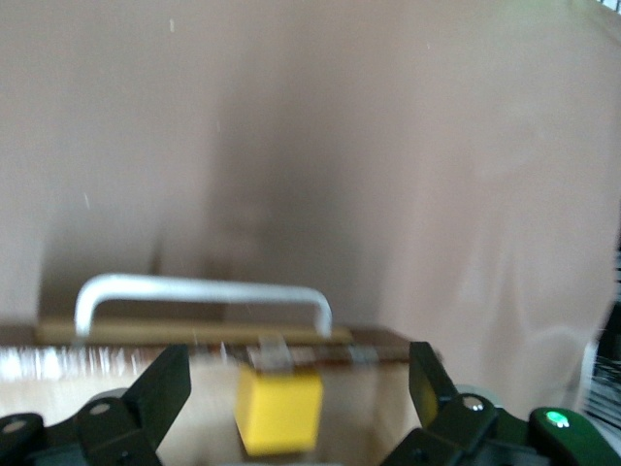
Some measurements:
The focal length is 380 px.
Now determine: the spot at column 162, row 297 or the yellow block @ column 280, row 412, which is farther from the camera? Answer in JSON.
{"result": "spot at column 162, row 297"}

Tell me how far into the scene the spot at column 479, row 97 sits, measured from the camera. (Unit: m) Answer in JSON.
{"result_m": 0.522}

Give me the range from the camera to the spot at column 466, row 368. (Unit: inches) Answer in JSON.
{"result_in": 21.4}

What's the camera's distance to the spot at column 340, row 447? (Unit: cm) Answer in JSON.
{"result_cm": 33.5}

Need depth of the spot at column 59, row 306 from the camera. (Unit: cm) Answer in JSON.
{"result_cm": 35.4}

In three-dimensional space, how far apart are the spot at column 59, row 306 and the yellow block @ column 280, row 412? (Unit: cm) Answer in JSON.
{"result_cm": 24.2}

